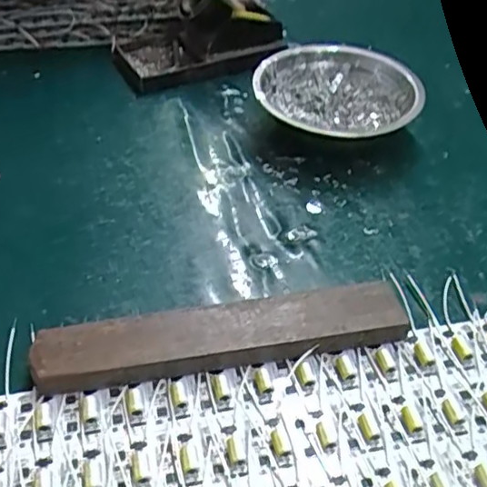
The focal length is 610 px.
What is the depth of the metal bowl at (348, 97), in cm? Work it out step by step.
Edges: (251, 81), (425, 100)
Physical size ≈ 13.5 cm
Size in pixels = √((425 - 251)² + (100 - 81)²) = 175 px
Distance from the camera = focal length × physical size / size in pixels = 610 × 13.5 / 175 = 47.1 cm
